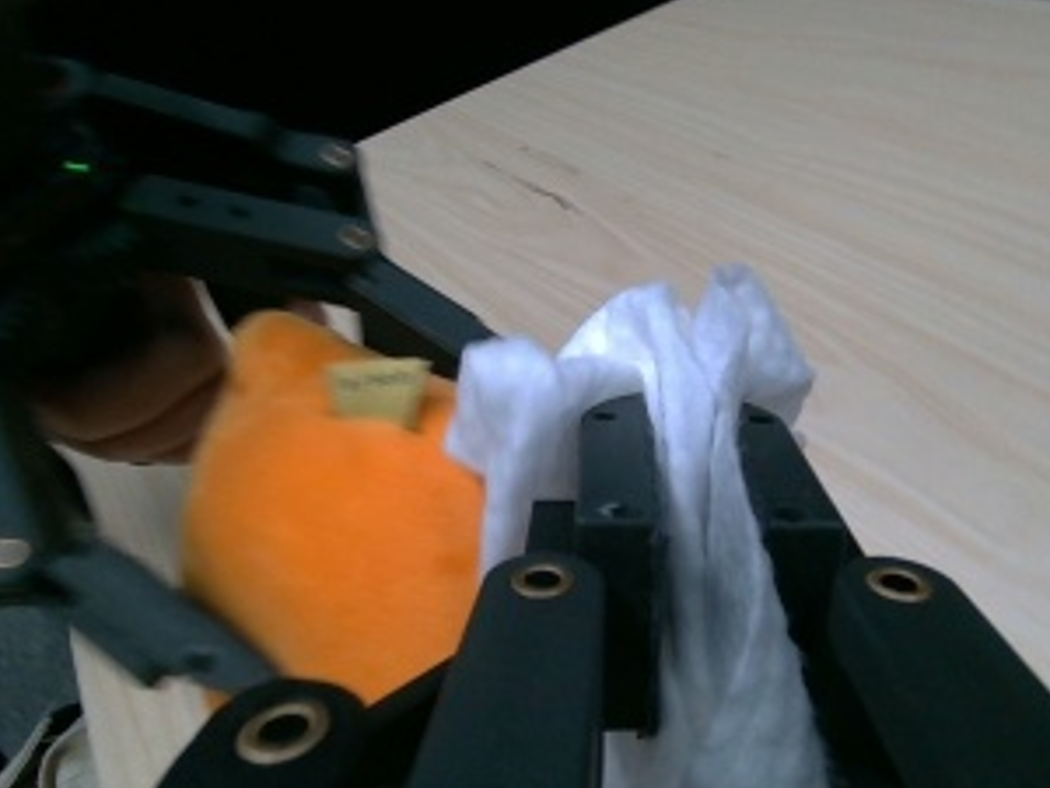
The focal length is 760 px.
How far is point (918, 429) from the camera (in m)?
0.242
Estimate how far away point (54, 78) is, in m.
0.147
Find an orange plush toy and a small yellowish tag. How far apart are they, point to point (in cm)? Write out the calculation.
Orange plush toy: pixel (334, 502), depth ≈ 10.6 cm
Small yellowish tag: pixel (372, 386), depth ≈ 11.0 cm
Offset in the image plane ≈ 1.7 cm
Depth offset = 11.0 - 10.6 = 0.4 cm
Distance = sqrt(offset in the image plane^2 + depth offset^2) = sqrt(1.7^2 + 0.4^2) = 1.7 cm
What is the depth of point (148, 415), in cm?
16.9
